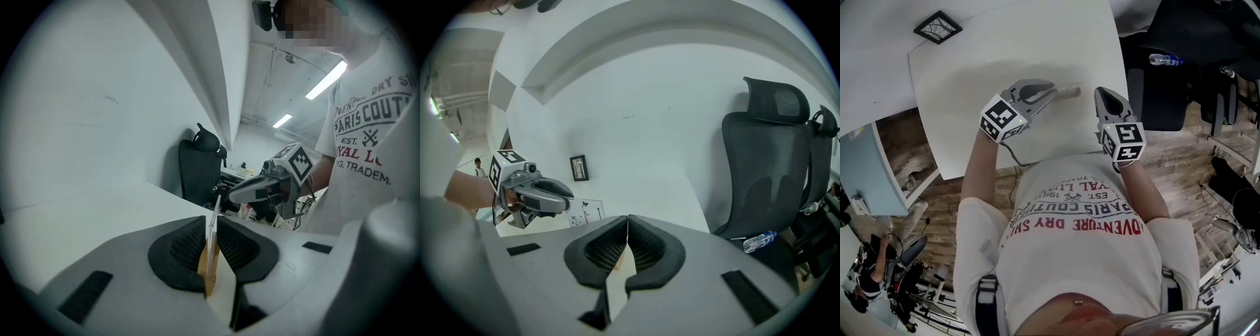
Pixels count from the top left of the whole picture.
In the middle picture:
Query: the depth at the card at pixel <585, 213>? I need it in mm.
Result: 148
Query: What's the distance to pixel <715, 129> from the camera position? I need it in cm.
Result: 30.8
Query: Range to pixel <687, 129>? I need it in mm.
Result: 345
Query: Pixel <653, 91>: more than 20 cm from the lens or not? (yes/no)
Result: yes
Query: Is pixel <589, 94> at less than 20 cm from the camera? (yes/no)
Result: no
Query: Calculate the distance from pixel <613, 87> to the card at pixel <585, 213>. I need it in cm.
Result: 47.2
